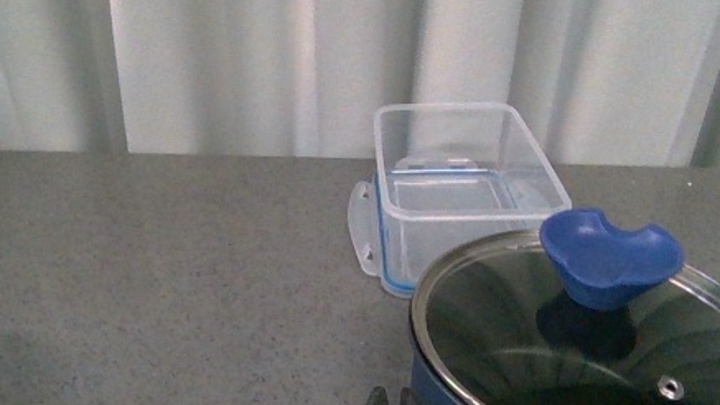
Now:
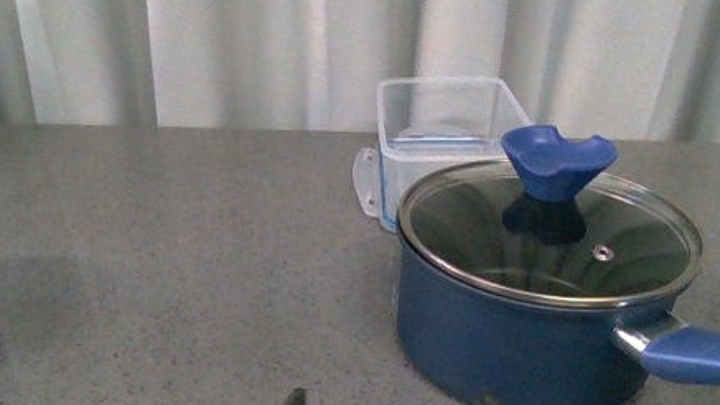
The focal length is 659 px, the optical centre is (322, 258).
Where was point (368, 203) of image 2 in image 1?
[366, 258]
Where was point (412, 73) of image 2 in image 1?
[412, 89]
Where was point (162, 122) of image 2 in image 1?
[133, 147]
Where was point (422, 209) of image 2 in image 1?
[438, 305]
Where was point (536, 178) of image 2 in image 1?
[583, 287]
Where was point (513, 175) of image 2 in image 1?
[544, 257]
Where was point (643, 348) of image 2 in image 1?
out of view
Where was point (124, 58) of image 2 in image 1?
[88, 77]
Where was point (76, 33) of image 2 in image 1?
[32, 51]
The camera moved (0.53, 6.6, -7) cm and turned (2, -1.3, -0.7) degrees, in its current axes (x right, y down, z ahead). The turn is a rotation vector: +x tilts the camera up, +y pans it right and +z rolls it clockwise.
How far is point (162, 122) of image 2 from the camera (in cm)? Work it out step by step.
Match in image 1: (133, 147)
Lens distortion: small
Corrected for the turn = (133, 147) rotated by (-2, 1.3, 0.7) degrees = (151, 169)
Parallax in y = 169 - 122 = 47 px
Pixels from centre = 169 - 258 = -89 px
Depth = (focal length * move down - pixels from centre * move ahead) / parallax = (659 * 6.6 - (-89) * (-7)) / 47 = (4349.4 - 623) / 47 = 3726.4 / 47 = 79.3 cm
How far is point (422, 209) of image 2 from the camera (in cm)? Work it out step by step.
Match in image 1: (438, 305)
Lens distortion: small
Corrected for the turn = (438, 305) rotated by (-2, 1.3, 0.7) degrees = (453, 330)
Parallax in y = 330 - 209 = 121 px
Pixels from centre = 330 - 258 = 72 px
Depth = (focal length * move down - pixels from centre * move ahead) / parallax = (659 * 6.6 - 72 * (-7)) / 121 = (4349.4 - (-504)) / 121 = 4853.4 / 121 = 40.1 cm
